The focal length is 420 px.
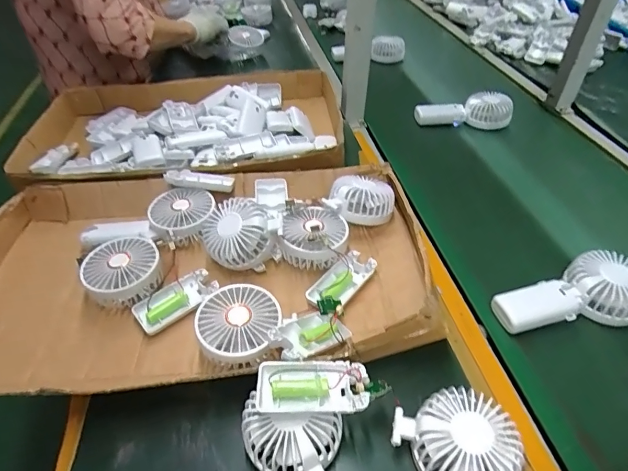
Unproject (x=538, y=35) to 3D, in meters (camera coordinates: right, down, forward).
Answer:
(0.598, -0.534, 1.109)

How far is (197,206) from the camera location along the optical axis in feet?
1.883

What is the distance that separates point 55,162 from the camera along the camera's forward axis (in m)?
0.715

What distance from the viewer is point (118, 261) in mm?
482

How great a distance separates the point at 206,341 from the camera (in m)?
0.408

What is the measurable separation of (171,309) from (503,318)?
0.373 metres

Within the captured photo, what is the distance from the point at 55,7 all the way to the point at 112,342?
76.6cm

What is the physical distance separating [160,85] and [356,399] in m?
0.742

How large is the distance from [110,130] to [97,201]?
200 millimetres

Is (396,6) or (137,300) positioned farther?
(396,6)

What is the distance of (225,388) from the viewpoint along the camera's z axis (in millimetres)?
406

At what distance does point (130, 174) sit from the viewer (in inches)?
24.28

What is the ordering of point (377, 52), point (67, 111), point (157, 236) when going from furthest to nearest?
point (377, 52) > point (67, 111) > point (157, 236)

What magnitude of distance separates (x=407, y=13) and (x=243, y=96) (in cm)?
79.7

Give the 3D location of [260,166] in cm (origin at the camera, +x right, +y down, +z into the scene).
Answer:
(-8.1, -10.5, 63.2)

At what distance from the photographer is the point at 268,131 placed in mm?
677

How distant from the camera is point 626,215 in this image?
641 mm

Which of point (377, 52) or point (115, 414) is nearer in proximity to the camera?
point (115, 414)

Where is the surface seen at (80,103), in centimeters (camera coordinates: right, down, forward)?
(-47.6, -26.9, 84.9)

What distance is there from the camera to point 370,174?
602 millimetres

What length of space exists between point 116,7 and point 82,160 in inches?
11.11

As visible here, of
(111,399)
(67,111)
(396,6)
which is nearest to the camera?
(111,399)

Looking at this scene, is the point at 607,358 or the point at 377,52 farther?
the point at 377,52
